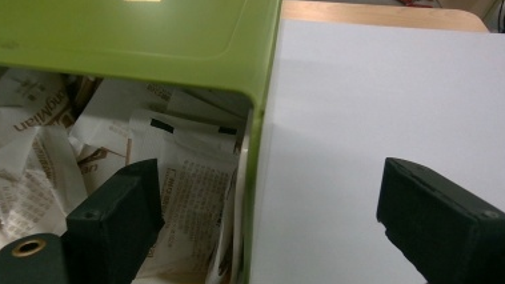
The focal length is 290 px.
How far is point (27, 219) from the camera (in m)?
0.102
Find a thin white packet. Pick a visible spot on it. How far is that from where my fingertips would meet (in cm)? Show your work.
Where the fingertips would meet: at (268, 174), depth: about 11.2 cm
Thin white packet: at (196, 166), depth: about 11.5 cm
Ahead = object depth - fingertip depth = 11.5 - 11.2 = 0.3 cm
Right of the fingertips: about -2.8 cm
Down from the fingertips: about -0.3 cm
Total distance = sqrt(ahead^2 + right^2 + down^2) = sqrt(0.3^2 + (-2.8)^2 + (-0.3)^2) = 2.8 cm
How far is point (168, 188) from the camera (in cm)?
11.5
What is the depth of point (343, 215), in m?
0.185
